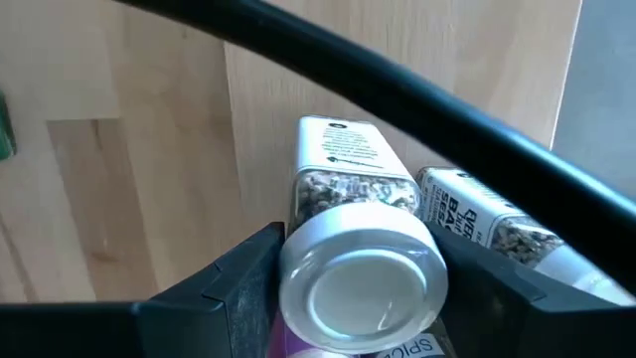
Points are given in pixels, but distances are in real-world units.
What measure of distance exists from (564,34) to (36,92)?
31.1 cm

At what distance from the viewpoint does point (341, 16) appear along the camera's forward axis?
0.530 ft

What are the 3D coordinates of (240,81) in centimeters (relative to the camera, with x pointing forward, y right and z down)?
(16.4, -4.3, -5.1)

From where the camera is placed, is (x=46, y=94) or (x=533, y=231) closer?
(x=533, y=231)

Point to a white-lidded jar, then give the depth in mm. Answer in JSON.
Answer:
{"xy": [360, 261], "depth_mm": 79}

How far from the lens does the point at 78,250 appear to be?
0.223 meters

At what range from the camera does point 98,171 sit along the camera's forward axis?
209 millimetres

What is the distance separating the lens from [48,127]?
0.644 ft

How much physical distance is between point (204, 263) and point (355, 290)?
0.622ft

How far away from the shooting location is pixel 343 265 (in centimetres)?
7.9

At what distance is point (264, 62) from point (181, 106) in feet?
0.249

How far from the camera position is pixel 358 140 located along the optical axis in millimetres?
133

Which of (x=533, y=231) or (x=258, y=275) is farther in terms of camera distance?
(x=533, y=231)

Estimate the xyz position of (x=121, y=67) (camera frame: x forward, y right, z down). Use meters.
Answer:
(0.193, -0.123, -0.069)

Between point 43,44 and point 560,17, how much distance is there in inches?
11.61

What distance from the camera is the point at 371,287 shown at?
0.083 meters

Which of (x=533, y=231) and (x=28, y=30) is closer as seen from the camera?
(x=533, y=231)

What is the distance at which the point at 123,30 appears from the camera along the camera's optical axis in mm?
187
